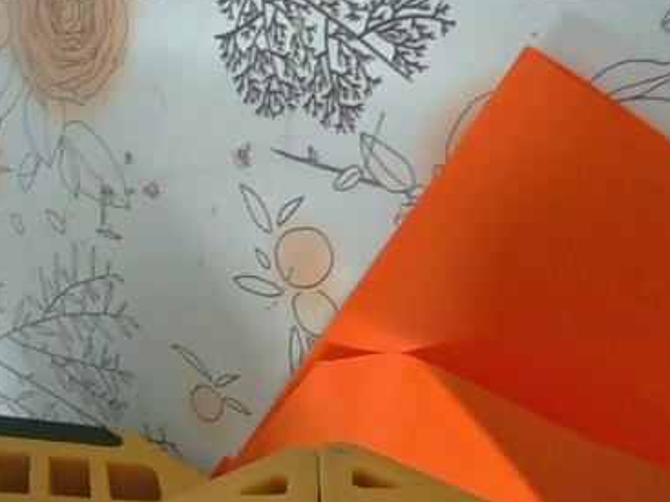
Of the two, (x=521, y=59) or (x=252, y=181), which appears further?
(x=252, y=181)

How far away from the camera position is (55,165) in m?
0.163

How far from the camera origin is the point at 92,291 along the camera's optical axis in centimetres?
16.4

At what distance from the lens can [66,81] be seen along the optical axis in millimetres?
156

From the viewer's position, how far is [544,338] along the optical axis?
0.103 m

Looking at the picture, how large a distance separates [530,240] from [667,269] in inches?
0.70

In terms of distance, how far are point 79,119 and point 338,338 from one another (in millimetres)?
78

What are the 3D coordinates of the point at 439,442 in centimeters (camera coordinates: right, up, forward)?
(1.6, -3.0, 11.3)

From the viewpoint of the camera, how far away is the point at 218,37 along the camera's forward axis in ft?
0.426

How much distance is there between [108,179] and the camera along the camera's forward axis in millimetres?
154

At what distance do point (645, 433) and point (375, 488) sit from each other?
0.039 metres

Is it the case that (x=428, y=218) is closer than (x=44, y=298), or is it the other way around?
(x=428, y=218)

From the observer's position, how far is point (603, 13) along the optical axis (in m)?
0.094

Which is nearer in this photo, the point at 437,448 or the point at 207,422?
the point at 437,448

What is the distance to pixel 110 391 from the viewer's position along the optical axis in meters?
0.167

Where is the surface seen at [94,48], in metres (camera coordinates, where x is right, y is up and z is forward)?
(-0.051, 0.043, 0.149)

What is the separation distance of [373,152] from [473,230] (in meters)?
0.022

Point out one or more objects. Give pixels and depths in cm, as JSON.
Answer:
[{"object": "paper", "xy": [607, 314], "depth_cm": 9.7}]
